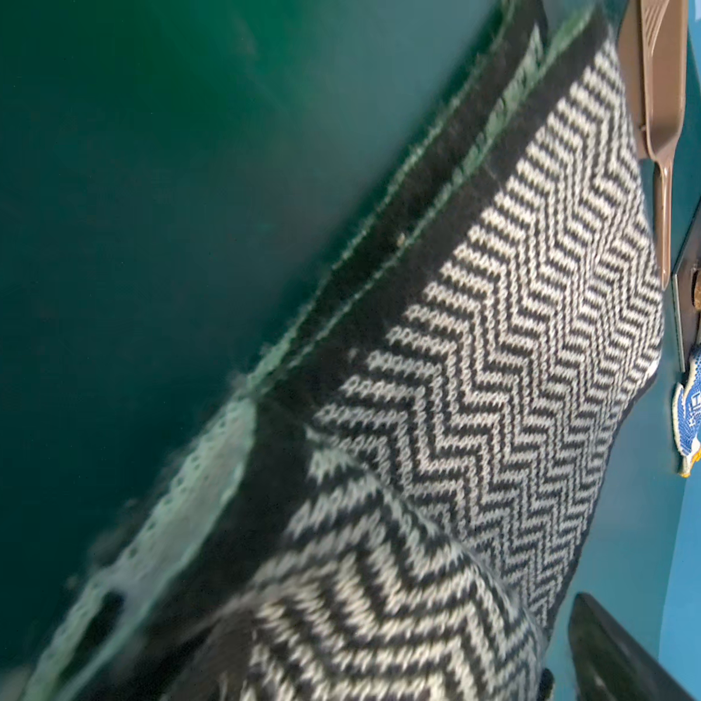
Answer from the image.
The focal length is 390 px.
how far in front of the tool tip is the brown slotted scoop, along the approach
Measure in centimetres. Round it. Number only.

24

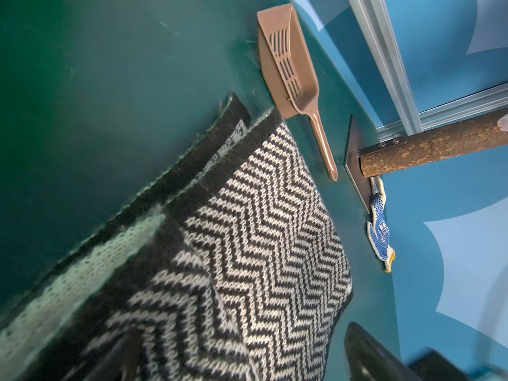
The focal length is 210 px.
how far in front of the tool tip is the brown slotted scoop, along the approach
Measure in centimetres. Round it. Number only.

19

